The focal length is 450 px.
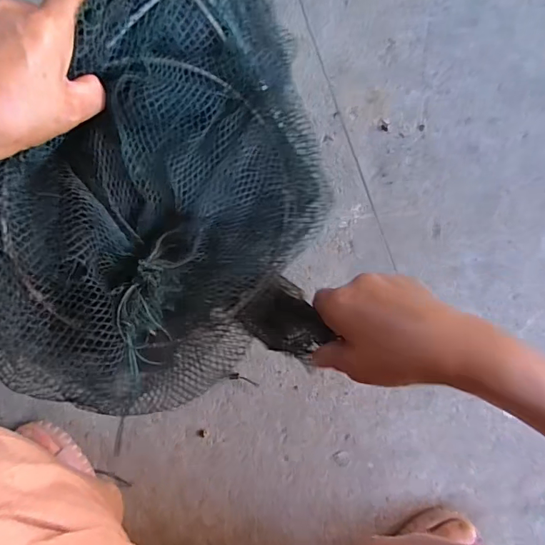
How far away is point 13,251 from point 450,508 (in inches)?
21.24

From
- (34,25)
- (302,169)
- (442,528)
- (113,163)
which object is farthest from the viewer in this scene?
(442,528)

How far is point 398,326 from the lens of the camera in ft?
0.906

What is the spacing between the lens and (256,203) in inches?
13.42

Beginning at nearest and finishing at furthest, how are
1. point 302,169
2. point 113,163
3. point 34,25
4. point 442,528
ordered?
point 34,25 < point 113,163 < point 302,169 < point 442,528

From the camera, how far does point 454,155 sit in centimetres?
53.8

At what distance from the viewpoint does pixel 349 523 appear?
0.522m

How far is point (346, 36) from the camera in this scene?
546mm

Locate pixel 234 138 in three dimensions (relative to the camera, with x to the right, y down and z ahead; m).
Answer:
(-0.028, -0.096, 0.319)

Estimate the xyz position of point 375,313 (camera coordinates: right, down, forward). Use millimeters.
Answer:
(63, 25, 286)

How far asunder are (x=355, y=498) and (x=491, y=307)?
27.3 cm

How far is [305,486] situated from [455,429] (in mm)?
183

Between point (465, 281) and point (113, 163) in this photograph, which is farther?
point (465, 281)

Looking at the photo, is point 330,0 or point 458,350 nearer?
point 458,350

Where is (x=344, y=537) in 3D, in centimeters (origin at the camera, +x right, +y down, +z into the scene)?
(8.0, 30.0, 52.1)

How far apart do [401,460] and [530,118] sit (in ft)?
1.406

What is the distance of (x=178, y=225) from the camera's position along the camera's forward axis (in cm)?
32.5

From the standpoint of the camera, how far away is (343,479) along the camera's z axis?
52.7 centimetres

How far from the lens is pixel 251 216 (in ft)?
1.130

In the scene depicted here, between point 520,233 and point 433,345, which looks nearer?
point 433,345

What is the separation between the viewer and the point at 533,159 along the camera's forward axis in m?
0.548

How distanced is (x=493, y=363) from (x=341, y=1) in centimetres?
47.8

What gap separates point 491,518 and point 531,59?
545 mm
